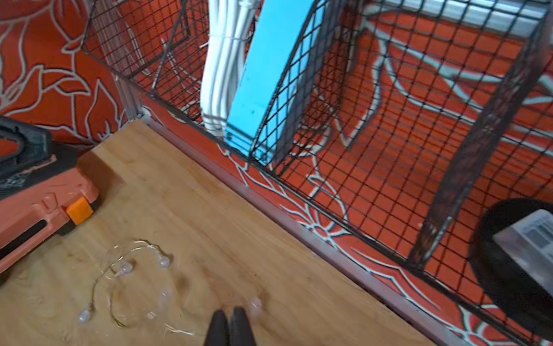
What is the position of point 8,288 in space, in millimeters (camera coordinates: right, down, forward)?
(-421, 169, 440)

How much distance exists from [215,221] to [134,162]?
0.22 metres

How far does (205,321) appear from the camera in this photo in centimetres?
44.5

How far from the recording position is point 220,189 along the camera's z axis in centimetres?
58.1

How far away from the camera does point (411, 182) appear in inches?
15.05

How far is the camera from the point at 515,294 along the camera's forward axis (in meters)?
0.21

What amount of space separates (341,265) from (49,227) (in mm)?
477

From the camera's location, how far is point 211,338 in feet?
0.27

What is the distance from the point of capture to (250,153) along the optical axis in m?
0.23

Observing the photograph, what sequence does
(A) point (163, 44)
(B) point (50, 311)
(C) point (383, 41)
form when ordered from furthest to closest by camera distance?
(A) point (163, 44) → (B) point (50, 311) → (C) point (383, 41)

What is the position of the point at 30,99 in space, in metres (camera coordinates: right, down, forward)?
(-0.465, -0.129, 0.514)

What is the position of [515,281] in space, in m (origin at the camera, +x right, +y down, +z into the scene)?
(0.138, 0.059, 0.213)

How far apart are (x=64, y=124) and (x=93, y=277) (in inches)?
12.79

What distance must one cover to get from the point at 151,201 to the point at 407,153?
1.399 feet

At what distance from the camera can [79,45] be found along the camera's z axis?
54.4 cm

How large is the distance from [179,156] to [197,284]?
10.11 inches

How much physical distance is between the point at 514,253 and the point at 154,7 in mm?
510

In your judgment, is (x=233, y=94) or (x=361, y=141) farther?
(x=361, y=141)

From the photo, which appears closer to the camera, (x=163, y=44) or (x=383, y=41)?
(x=383, y=41)

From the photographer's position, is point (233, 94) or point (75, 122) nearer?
point (233, 94)

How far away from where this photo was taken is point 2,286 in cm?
44.2

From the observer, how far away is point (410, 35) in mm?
278

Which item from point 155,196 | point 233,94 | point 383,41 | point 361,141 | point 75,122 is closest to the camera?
point 233,94
